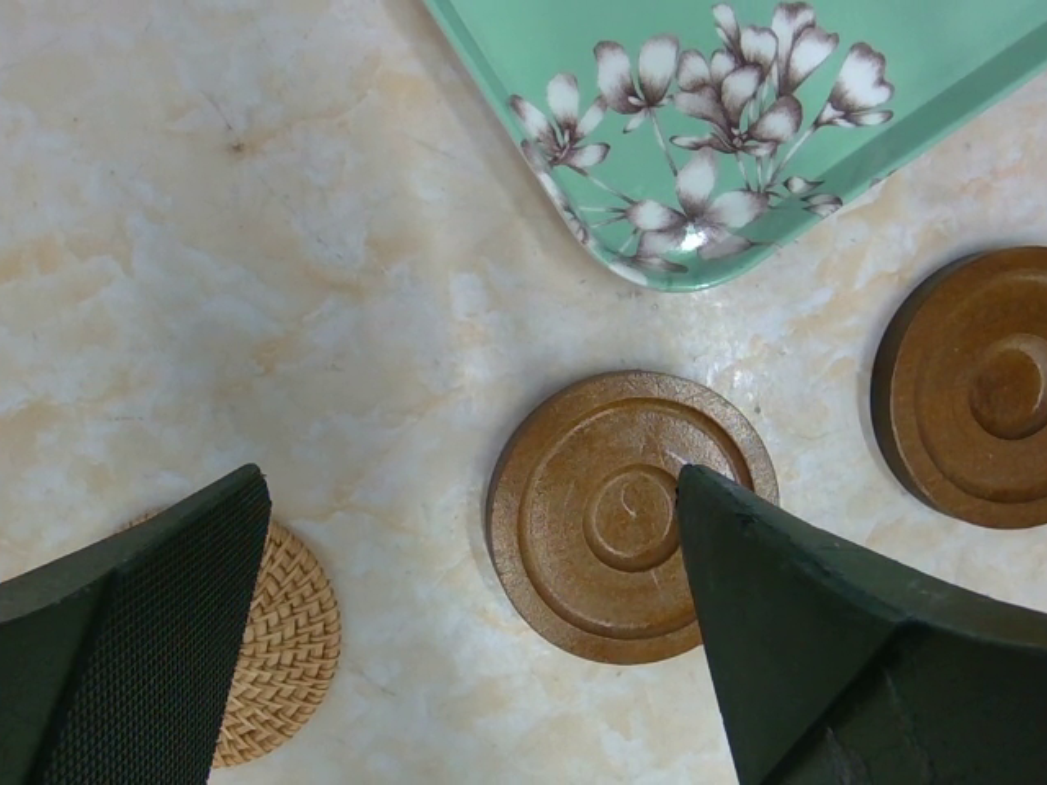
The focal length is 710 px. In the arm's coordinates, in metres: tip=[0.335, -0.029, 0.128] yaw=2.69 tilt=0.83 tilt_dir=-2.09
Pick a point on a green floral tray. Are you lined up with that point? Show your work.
Green floral tray: at (707, 118)
Where the gripper would land if lowered vertically: (450, 433)
Gap right in the image: about 0.093 m
Gap up in the image: about 0.114 m
Image right, in the arm's axes = (cos(yaw), sin(yaw)) = (cos(2.69), sin(2.69)) = (-0.900, 0.436)
Image up, in the arm's axes = (-sin(yaw), cos(yaw)) = (-0.436, -0.900)
Move = gap right * image right + gap up * image up = 0.093 * (-0.900, 0.436) + 0.114 * (-0.436, -0.900) = (-0.133, -0.062) m
Goal = tip + move = (0.335, -0.029) + (-0.133, -0.062) = (0.202, -0.091) m
Length of the move = sqrt((-0.133)^2 + (-0.062)^2) = 0.147 m
Lined up (within 0.02 m)? 0.147 >= 0.02, so no
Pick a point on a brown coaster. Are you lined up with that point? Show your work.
Brown coaster: at (596, 453)
Where the gripper would land if lowered vertically: (450, 433)
Gap right in the image: about 0.052 m
Gap up in the image: about -0.007 m
Image right, in the arm's axes = (cos(yaw), sin(yaw)) = (cos(2.69), sin(2.69)) = (-0.900, 0.436)
Image up, in the arm's axes = (-sin(yaw), cos(yaw)) = (-0.436, -0.900)
Move = gap right * image right + gap up * image up = 0.052 * (-0.900, 0.436) + (-0.007) * (-0.436, -0.900) = (-0.044, 0.029) m
Goal = tip + move = (0.335, -0.029) + (-0.044, 0.029) = (0.291, 0.000) m
Length of the move = sqrt((-0.044)^2 + 0.029^2) = 0.053 m
Lined up (within 0.02 m)? 0.053 >= 0.02, so no
